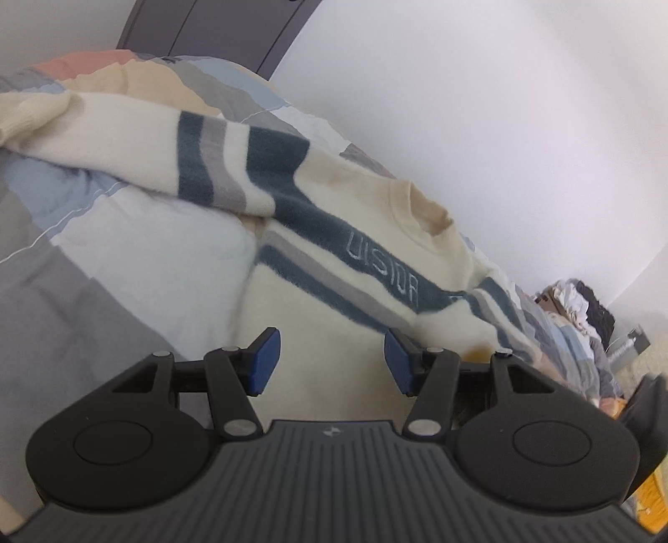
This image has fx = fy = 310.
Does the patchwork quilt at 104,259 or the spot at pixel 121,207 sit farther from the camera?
the spot at pixel 121,207
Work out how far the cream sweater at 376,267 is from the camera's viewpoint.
around 14.9 inches
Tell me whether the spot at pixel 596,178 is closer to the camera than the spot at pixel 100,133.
no
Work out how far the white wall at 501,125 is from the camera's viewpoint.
around 40.6 inches
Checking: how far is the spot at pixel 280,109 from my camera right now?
around 27.0 inches
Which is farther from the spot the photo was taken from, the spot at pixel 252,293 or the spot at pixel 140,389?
the spot at pixel 252,293
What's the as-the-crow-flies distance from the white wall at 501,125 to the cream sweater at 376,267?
around 41.0 inches
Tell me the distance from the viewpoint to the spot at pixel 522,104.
around 37.7 inches
